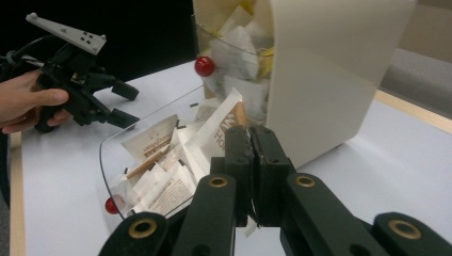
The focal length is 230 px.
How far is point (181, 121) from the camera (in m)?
0.26
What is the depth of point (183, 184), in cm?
20.9
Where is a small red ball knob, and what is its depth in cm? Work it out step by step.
Position in the image: (205, 65)
Endpoints: (195, 66), (214, 66)
Size in pixels = 214 - 195 = 19 px
Real size ~ 1.6 cm
Depth = focal length * real size / size in pixels = 230 * 1.6 / 19 = 19.4 cm
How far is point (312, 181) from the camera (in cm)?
7.0
